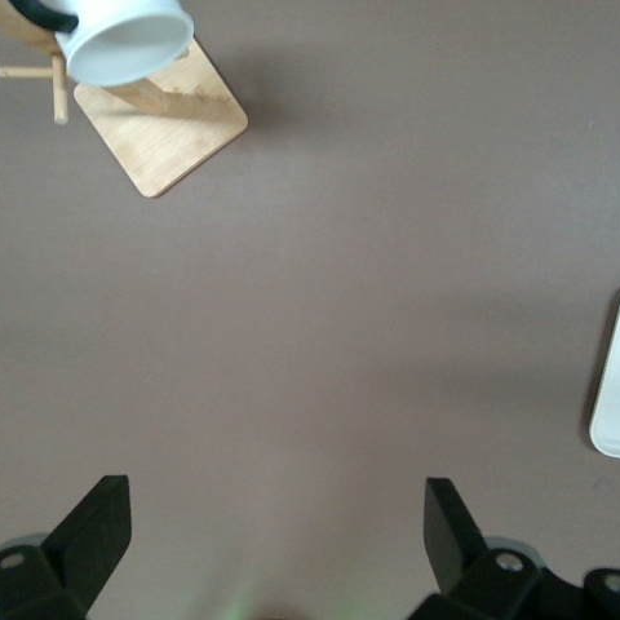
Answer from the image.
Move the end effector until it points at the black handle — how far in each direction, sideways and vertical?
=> 13.8cm to the left, then 22.3cm up
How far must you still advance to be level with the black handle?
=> about 15.2cm
